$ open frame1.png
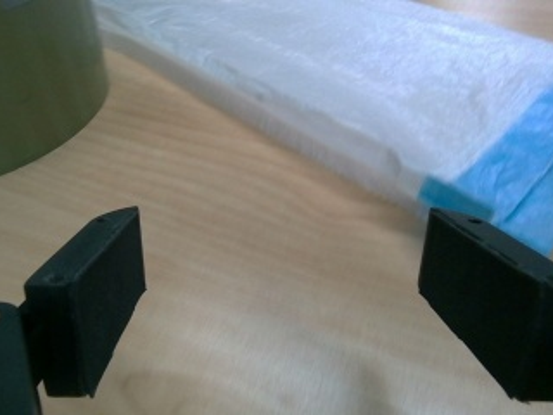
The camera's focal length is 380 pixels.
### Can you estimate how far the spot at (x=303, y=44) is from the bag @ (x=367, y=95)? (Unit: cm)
8.1

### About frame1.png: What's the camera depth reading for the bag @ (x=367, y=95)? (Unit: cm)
23.3

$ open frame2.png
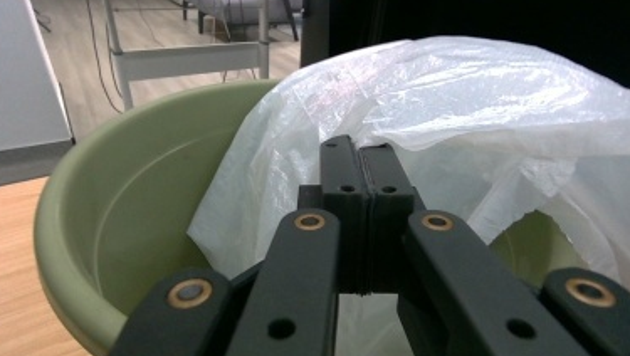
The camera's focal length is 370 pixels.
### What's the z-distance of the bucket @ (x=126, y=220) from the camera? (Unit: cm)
18.2

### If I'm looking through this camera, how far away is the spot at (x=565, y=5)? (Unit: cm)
96.5

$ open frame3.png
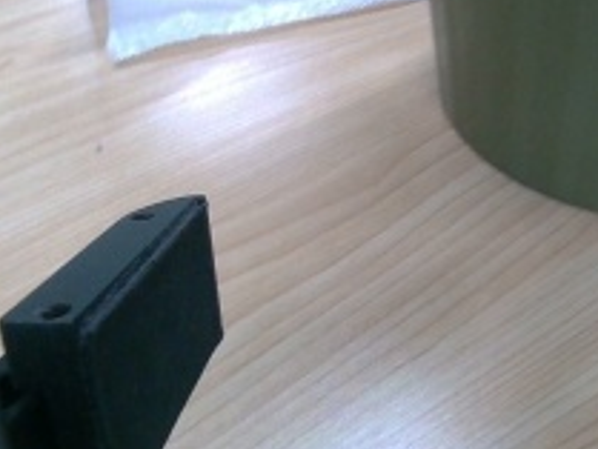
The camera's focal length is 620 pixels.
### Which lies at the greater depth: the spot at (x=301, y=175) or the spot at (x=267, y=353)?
spot at (x=301, y=175)

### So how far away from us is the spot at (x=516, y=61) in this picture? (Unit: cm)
17.9

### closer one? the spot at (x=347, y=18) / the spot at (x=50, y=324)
spot at (x=50, y=324)

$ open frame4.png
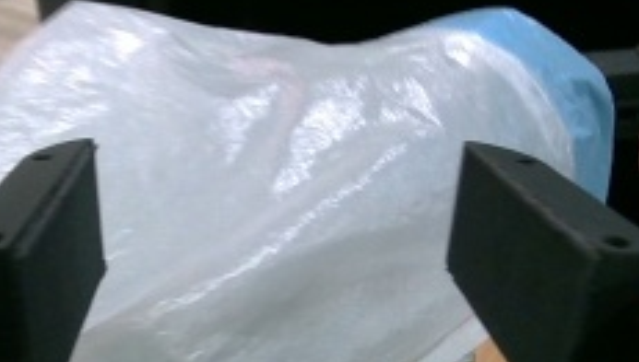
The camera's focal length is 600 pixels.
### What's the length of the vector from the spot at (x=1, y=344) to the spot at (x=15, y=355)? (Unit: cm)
0.2

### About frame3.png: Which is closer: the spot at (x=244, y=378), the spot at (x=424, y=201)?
spot at (x=244, y=378)

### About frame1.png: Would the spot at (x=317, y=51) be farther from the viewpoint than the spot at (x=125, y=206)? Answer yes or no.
yes

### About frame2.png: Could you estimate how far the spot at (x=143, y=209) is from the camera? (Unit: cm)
19.3

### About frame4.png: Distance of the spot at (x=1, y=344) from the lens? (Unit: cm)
6.8

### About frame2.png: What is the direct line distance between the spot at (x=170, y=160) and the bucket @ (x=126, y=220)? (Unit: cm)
4.3

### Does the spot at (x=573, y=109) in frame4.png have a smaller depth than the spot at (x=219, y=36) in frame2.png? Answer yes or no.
yes

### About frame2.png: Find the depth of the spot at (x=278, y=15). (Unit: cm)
346.0

